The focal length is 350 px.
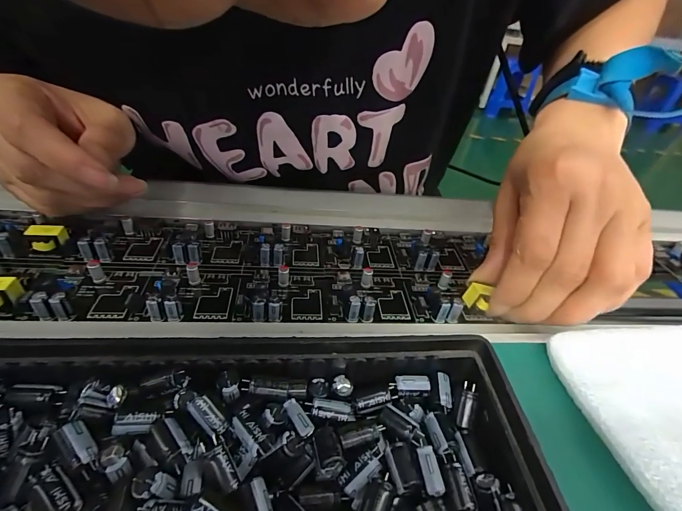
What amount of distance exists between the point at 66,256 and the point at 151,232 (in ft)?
0.158

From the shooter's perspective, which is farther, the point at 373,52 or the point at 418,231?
the point at 418,231

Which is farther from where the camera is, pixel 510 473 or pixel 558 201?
pixel 558 201

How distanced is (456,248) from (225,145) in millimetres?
190

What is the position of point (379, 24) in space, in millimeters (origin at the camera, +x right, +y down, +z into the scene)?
(22, -137, 204)

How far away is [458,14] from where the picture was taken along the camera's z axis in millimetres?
203

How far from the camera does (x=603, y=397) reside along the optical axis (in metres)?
0.148

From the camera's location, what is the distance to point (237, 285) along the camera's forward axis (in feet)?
0.682

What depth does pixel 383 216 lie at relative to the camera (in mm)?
278

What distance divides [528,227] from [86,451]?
0.197 m

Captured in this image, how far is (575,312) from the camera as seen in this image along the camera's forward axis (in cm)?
17.7

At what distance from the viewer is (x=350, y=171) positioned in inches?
10.97

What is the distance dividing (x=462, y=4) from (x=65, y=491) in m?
0.273

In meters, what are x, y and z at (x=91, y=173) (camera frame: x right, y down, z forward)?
(-0.122, -0.040, 0.170)

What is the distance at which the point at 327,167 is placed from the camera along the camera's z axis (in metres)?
0.266

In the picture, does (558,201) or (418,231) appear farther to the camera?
(418,231)

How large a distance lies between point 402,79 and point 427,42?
0.026 metres

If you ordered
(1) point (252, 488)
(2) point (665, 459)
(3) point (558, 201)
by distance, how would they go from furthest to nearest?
1. (3) point (558, 201)
2. (2) point (665, 459)
3. (1) point (252, 488)

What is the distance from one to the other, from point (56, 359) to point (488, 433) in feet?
0.484

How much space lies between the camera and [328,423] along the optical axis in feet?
0.401

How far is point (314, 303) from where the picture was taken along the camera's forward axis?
205mm

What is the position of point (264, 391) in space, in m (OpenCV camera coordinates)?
(-0.026, 0.046, 0.117)

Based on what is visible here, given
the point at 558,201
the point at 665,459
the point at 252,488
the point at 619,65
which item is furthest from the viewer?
the point at 619,65
